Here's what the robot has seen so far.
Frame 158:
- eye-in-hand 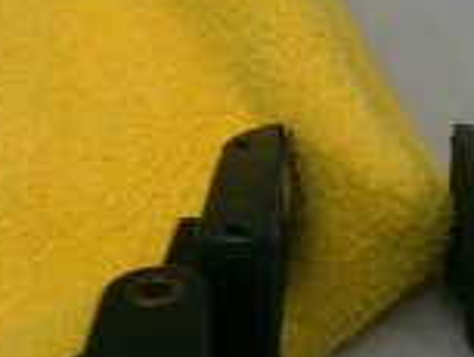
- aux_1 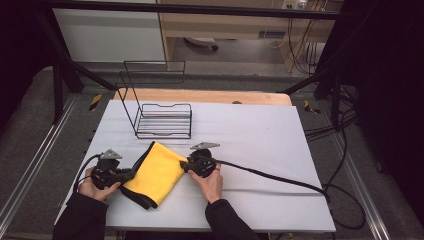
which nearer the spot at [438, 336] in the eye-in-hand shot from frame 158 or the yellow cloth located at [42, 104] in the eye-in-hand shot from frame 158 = spot at [438, 336] in the eye-in-hand shot from frame 158
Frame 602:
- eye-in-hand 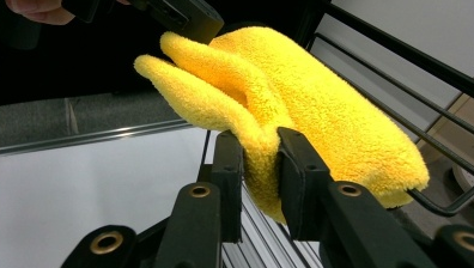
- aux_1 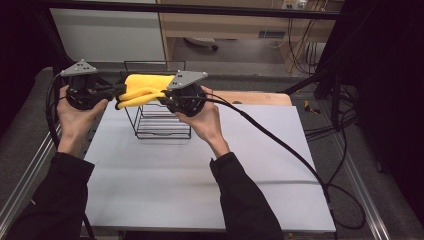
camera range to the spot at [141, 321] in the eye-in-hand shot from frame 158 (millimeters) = 67
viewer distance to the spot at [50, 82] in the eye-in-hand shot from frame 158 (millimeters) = 152
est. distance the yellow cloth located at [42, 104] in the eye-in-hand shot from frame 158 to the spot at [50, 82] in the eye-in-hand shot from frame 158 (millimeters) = 6
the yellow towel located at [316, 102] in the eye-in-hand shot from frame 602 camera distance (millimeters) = 125
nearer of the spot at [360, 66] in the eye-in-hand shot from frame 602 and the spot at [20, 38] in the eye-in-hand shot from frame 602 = spot at [20, 38] in the eye-in-hand shot from frame 602
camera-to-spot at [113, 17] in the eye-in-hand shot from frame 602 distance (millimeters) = 1171
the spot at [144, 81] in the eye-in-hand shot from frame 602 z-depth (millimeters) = 1505
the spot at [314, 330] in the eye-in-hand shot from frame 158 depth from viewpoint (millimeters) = 93
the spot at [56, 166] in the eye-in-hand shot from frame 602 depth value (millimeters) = 384
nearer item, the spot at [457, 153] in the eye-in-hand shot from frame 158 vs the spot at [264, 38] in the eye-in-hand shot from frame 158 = spot at [457, 153] in the eye-in-hand shot from frame 158
